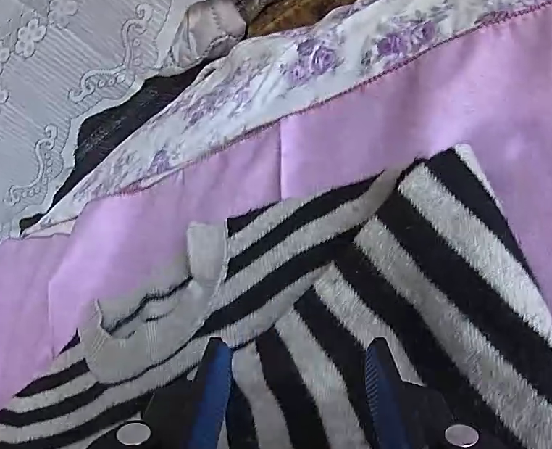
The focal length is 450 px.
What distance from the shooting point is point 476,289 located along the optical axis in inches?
5.39

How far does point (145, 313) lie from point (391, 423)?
0.23m

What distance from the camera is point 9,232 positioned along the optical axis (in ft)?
2.16

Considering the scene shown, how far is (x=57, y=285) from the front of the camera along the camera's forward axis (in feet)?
1.17

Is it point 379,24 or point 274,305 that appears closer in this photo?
point 274,305

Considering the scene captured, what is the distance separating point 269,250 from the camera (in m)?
0.24

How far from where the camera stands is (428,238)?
0.516 ft

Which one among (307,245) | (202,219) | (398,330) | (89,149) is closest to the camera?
(398,330)

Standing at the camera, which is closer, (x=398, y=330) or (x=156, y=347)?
(x=398, y=330)

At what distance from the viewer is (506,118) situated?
0.18m

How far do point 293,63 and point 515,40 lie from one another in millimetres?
163

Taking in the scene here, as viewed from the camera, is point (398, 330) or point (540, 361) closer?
point (540, 361)

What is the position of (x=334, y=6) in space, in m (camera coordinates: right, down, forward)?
(0.055, -0.216, 0.402)

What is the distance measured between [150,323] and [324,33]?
232 mm

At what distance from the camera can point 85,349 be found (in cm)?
31.5

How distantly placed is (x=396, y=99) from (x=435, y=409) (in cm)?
18.2

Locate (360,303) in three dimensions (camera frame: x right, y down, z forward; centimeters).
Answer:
(3.4, 3.2, 17.7)

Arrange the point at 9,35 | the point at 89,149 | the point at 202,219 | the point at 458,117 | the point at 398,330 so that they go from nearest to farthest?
the point at 398,330 → the point at 458,117 → the point at 202,219 → the point at 9,35 → the point at 89,149

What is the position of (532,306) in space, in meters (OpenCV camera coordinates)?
(0.083, 0.026, 0.126)

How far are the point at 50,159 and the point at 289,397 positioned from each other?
545 millimetres

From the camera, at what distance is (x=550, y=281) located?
137 millimetres

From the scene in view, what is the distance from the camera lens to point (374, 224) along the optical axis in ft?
0.59

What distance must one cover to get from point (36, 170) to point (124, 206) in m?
0.31
